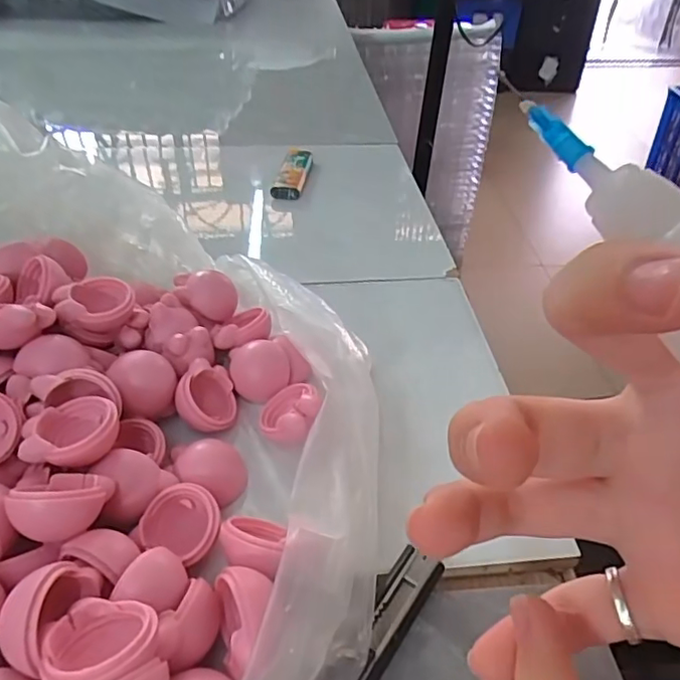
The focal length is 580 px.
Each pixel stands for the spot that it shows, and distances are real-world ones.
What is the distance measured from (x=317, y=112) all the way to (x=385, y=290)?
1298 mm

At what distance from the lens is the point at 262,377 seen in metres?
0.27

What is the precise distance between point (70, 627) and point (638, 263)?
0.17m

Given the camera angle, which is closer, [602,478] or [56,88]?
[602,478]

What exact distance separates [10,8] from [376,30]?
82.0 centimetres

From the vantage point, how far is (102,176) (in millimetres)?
323

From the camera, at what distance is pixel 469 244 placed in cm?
178.8

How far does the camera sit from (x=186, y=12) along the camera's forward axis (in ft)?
3.06

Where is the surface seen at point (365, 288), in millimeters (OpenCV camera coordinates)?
(15, -31, 350)

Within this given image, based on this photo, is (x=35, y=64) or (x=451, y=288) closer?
(x=451, y=288)

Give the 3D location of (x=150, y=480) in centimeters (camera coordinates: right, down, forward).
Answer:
(-7.2, 5.3, 21.9)

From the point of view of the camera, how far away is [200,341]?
10.56 inches

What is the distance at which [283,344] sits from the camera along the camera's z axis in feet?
0.91

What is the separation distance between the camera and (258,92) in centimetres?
143.7

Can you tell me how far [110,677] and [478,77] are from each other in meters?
1.61

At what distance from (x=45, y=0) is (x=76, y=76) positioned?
0.12 m

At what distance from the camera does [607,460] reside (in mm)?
137

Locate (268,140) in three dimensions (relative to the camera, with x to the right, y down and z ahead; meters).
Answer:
(-0.201, -0.559, 1.624)

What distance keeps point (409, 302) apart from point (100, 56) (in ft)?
2.75

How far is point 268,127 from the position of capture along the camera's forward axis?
61.69 inches

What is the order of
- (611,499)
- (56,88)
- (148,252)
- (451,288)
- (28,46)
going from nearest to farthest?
(611,499) < (148,252) < (451,288) < (28,46) < (56,88)

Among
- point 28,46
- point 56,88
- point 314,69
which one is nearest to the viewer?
point 28,46

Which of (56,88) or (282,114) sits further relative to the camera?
(282,114)
